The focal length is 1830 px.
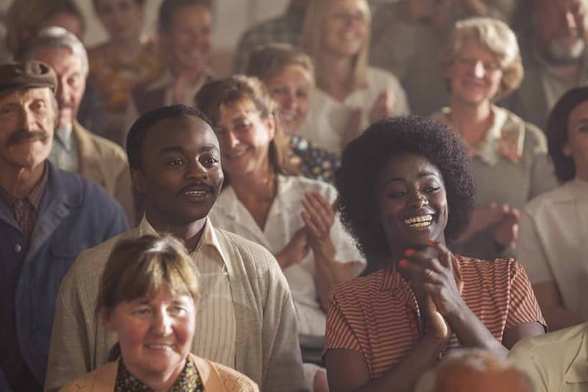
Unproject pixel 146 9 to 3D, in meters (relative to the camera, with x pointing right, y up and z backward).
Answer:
(-0.60, 0.76, -7.50)

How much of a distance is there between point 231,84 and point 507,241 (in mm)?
1275

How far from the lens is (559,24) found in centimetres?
722

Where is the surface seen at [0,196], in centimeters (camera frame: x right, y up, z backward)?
(-80, 0, -497)

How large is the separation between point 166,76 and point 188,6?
0.30 metres

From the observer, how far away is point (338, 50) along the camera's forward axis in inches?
278

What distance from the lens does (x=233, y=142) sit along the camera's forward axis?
5416 mm

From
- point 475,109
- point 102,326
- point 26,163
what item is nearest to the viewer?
point 102,326

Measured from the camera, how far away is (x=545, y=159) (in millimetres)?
6529

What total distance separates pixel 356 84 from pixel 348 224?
7.94 feet

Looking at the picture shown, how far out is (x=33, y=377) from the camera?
15.8ft

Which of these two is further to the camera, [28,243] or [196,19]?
[196,19]

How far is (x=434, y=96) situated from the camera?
7.32 meters

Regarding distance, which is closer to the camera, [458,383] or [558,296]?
[458,383]

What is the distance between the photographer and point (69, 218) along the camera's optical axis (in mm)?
5051

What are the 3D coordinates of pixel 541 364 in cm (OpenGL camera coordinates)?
(53, -36, -389)

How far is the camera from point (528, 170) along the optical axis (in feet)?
21.4

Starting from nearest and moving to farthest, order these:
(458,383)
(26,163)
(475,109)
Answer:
(458,383) → (26,163) → (475,109)

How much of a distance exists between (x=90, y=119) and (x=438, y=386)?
3679 millimetres

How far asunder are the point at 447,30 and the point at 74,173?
100 inches

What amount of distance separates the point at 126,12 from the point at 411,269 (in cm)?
369

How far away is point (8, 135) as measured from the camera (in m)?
5.02

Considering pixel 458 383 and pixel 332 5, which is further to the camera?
pixel 332 5
